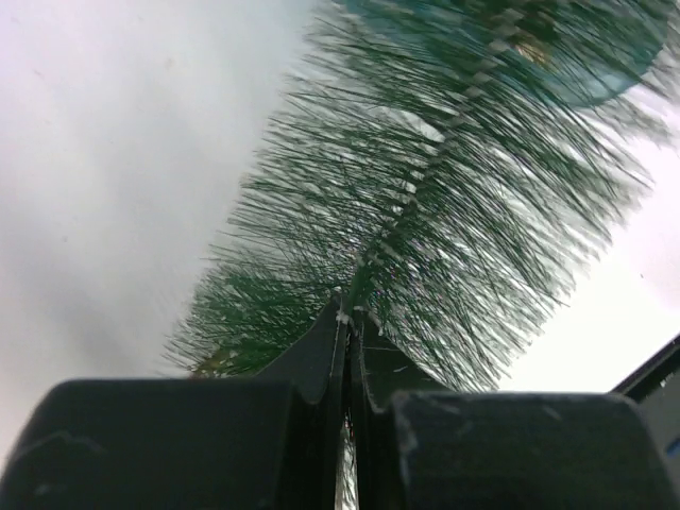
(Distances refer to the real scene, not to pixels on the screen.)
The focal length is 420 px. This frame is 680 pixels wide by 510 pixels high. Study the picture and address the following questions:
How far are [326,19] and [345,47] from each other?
0.074 ft

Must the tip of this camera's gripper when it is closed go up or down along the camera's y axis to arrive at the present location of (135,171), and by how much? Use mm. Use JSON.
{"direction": "up", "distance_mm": 69}

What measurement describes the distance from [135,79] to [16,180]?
3.43 inches

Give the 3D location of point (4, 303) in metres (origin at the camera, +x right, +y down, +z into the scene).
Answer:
(-0.189, 0.026, 0.228)

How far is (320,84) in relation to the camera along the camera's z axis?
0.28 meters

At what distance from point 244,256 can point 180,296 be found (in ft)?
0.15

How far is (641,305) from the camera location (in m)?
0.37

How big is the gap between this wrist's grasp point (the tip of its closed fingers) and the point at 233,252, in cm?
13.7

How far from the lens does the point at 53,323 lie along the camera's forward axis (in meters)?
0.23

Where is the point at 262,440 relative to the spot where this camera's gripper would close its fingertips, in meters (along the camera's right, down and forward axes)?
(-0.007, -0.005, -0.118)

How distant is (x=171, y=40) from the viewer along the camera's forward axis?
9.80 inches

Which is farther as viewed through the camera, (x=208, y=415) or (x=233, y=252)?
(x=233, y=252)

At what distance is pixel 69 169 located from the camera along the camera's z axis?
0.772ft

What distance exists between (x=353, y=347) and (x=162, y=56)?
0.23m

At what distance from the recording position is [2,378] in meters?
0.23

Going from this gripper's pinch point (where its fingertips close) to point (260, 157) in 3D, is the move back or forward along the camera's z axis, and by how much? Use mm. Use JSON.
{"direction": "forward", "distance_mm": 118}

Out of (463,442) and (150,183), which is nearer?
(463,442)

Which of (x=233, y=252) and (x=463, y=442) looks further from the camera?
(x=233, y=252)

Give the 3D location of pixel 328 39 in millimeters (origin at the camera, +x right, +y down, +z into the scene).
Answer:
(-11, -144, 276)

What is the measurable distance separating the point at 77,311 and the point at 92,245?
0.04 metres

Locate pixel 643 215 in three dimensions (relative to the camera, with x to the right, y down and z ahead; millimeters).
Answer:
(267, -36, 368)

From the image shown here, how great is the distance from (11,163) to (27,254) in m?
0.05

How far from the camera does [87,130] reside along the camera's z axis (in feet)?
0.78

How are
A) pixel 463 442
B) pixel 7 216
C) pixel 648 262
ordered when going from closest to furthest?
pixel 463 442 < pixel 7 216 < pixel 648 262

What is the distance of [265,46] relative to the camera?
265mm

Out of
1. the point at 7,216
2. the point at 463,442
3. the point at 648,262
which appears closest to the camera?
the point at 463,442

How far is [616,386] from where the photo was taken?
0.37 m
